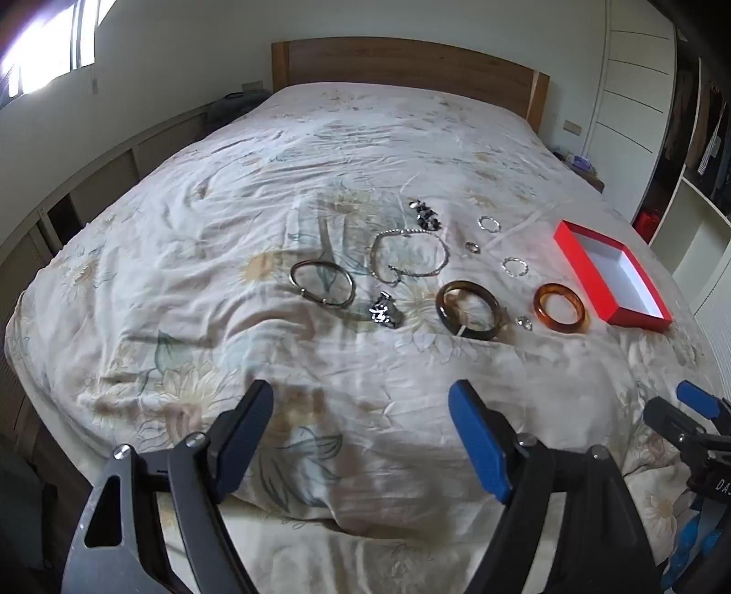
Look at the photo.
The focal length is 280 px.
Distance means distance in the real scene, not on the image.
Query: distance between pixel [388, 366] and pixel [222, 366]?
Result: 132 millimetres
Query: distance between pixel [419, 213] and pixel [176, 440]?
Result: 428 millimetres
Query: distance between pixel [384, 280] and pixel [276, 405]?
Result: 185 millimetres
Query: How far is pixel [176, 440] from me, looking through this camera?
Result: 165 millimetres
Query: Say which is more distant from the camera: pixel [276, 405] or pixel [384, 280].
Result: Pixel [384, 280]
